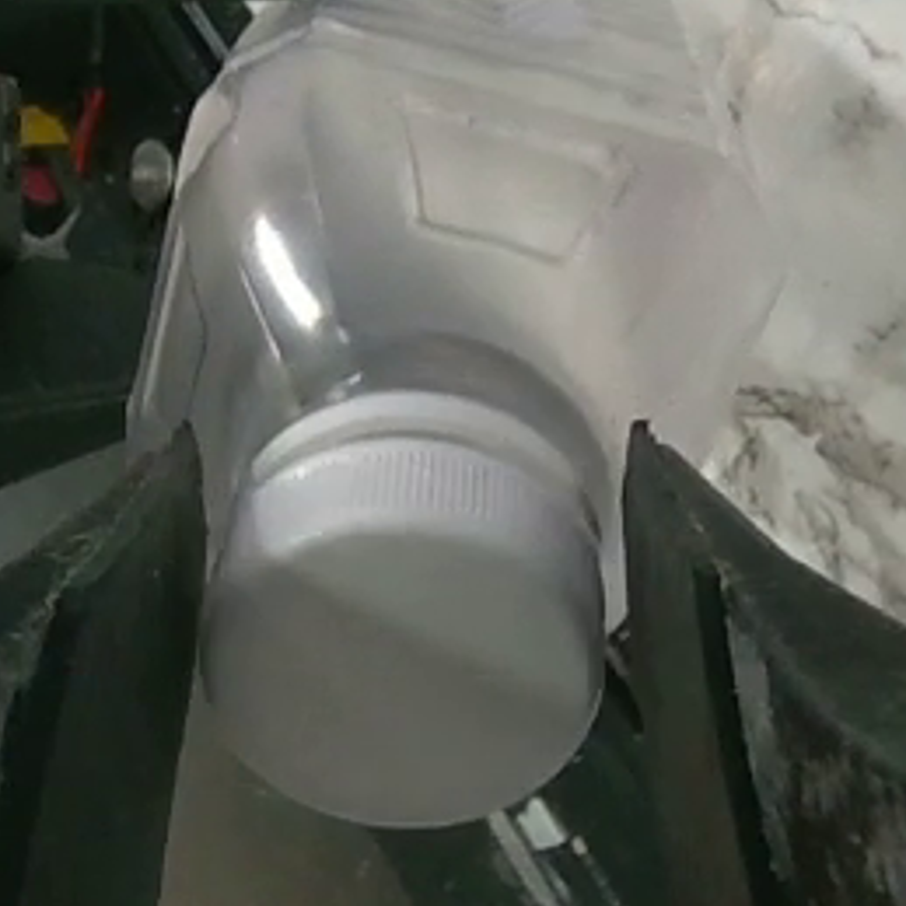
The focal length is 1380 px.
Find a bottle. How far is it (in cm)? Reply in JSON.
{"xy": [473, 246], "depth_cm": 15.7}
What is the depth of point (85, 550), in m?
0.111
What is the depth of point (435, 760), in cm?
13.3
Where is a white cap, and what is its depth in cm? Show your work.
Pixel: (404, 599)
Edge pixels: (402, 397), (402, 823)
Apparent size = 823 - 397 = 426 px
True size: about 4.2 cm
Depth = focal length * true size / apparent size = 1380 * 4.2 / 426 = 13.6 cm
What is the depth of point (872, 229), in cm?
35.9
